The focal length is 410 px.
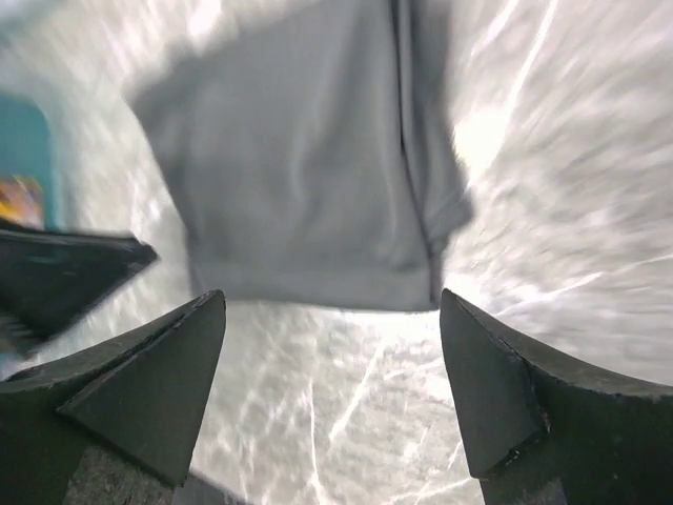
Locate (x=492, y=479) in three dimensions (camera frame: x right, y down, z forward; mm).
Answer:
(34, 53, 94)

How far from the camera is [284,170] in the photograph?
0.310 m

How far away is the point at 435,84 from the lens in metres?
0.245

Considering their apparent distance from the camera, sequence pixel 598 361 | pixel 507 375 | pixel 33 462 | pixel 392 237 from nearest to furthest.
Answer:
pixel 33 462, pixel 507 375, pixel 598 361, pixel 392 237

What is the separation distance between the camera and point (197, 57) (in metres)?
0.341

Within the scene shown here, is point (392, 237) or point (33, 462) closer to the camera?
point (33, 462)

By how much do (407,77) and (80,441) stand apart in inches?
9.51

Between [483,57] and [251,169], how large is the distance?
0.606 feet

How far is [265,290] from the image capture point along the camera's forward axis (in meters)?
0.336

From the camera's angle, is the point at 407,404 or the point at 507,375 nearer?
the point at 507,375

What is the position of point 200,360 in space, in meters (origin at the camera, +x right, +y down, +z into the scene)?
(-0.043, 0.033, 0.123)

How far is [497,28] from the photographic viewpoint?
22.4 centimetres

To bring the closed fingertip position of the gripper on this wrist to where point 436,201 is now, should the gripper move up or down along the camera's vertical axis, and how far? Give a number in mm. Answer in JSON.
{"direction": "up", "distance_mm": 48}

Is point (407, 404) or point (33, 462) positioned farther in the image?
point (407, 404)

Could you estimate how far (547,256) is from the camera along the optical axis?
8.92 inches

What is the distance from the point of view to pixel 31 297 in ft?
0.719

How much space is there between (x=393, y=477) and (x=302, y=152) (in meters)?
0.244

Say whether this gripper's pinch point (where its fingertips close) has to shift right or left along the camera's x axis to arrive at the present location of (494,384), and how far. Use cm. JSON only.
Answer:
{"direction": "right", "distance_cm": 3.9}

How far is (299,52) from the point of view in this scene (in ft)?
0.952

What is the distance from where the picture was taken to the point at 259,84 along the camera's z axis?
1.023ft

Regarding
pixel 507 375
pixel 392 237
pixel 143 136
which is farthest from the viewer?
pixel 143 136

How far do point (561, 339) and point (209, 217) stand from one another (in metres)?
0.281

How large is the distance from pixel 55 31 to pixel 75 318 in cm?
38.3

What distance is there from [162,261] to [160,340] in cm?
32.9

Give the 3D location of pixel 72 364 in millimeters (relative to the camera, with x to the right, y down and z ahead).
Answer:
(-55, 23, 82)

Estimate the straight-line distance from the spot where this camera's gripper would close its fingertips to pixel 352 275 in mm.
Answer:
143

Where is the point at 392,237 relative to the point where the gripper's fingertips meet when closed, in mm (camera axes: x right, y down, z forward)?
(37, -27, 123)
